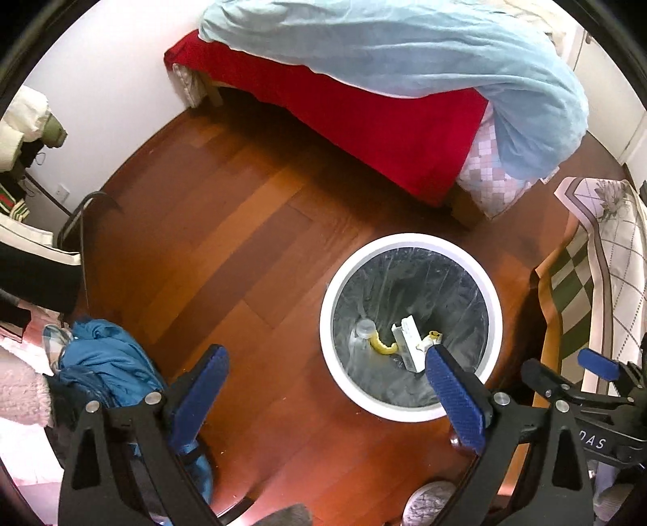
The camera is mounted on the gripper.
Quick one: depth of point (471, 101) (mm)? ~305 mm
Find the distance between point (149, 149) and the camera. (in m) ~0.973 m
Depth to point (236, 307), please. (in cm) ~60.9 cm
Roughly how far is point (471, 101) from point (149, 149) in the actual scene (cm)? ~144.2 cm
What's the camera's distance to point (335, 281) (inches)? ~12.4 in
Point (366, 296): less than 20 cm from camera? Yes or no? no
